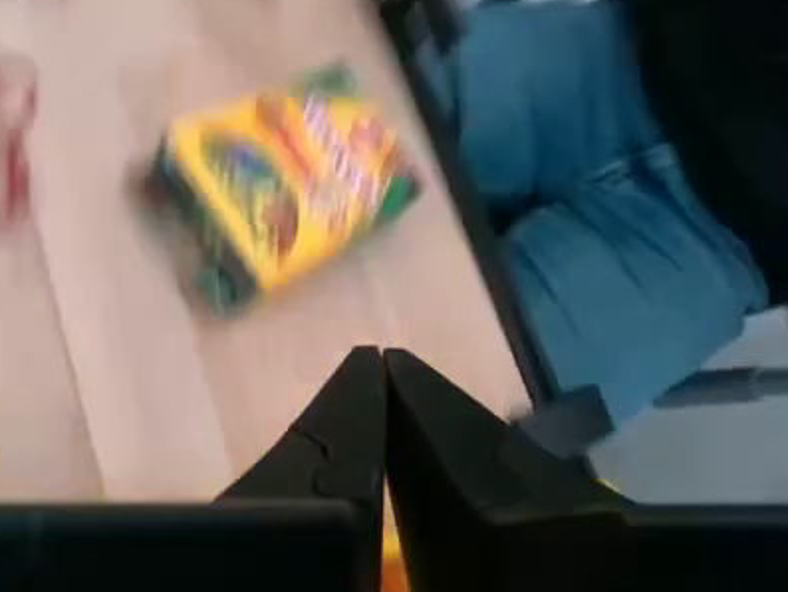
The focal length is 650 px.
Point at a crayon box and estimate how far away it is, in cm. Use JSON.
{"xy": [278, 185], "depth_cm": 25.6}
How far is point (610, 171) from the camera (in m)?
0.598
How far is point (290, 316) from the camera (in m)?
0.270
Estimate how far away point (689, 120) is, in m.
0.581
